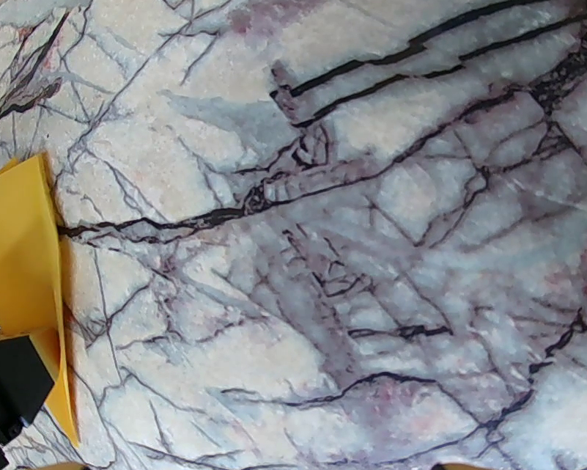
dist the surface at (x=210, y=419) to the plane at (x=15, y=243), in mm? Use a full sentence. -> The real-world distance between the surface at (x=210, y=419) and the plane at (x=15, y=243) is approximately 187 mm.
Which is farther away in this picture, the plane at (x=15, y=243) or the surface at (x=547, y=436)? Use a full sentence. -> Of the plane at (x=15, y=243) and the surface at (x=547, y=436), the one with the larger depth is the plane at (x=15, y=243).
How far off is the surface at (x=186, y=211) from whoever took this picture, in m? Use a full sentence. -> The estimated depth of the surface at (x=186, y=211) from the camera is 0.213 m.
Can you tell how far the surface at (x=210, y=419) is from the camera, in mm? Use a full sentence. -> The estimated depth of the surface at (x=210, y=419) from the camera is 221 mm.
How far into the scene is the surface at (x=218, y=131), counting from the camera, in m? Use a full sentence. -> Seen from the camera, the surface at (x=218, y=131) lies at a depth of 0.197 m.
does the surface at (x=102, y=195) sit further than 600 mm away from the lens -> nope
